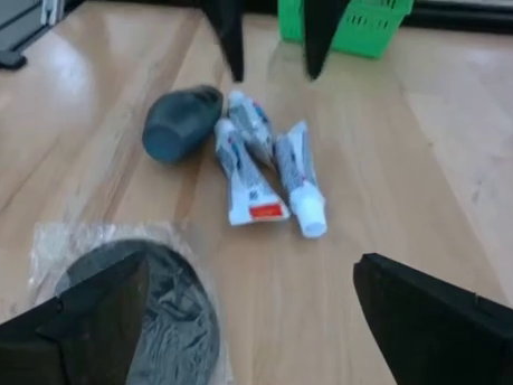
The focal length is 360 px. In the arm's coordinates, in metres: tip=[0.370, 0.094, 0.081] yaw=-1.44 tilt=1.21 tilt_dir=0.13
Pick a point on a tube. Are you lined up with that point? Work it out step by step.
Tube: pixel (294, 156)
Where the gripper would land if lowered straight down: (234, 382)
Gap right in the picture: about 0.043 m
Gap up in the picture: about 0.139 m
Picture right, in the arm's axes = (cos(yaw), sin(yaw)) = (cos(-1.44), sin(-1.44)) = (0.130, -0.991)
Picture up, in the arm's axes = (-sin(yaw), cos(yaw)) = (0.991, 0.130)
Move = gap right * picture right + gap up * picture up = 0.043 * (0.130, -0.991) + 0.139 * (0.991, 0.130) = (0.143, -0.025) m
Target = tip + move = (0.370, 0.094) + (0.143, -0.025) = (0.513, 0.069) m
Distance to move = sqrt(0.143^2 + (-0.025)^2) = 0.145 m
Lined up (within 0.02 m)? 0.145 >= 0.02, so no
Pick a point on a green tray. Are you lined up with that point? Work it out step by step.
Green tray: pixel (373, 17)
Where the gripper would land if lowered straight down: (234, 382)
Gap right in the picture: about 0.161 m
Gap up in the picture: about 0.362 m
Picture right, in the arm's axes = (cos(yaw), sin(yaw)) = (cos(-1.44), sin(-1.44)) = (0.130, -0.991)
Picture up, in the arm's axes = (-sin(yaw), cos(yaw)) = (0.991, 0.130)
Move = gap right * picture right + gap up * picture up = 0.161 * (0.130, -0.991) + 0.362 * (0.991, 0.130) = (0.380, -0.112) m
Target = tip + move = (0.370, 0.094) + (0.380, -0.112) = (0.750, -0.018) m
Distance to move = sqrt(0.380^2 + (-0.112)^2) = 0.396 m
Lined up (within 0.02 m)? 0.396 >= 0.02, so no
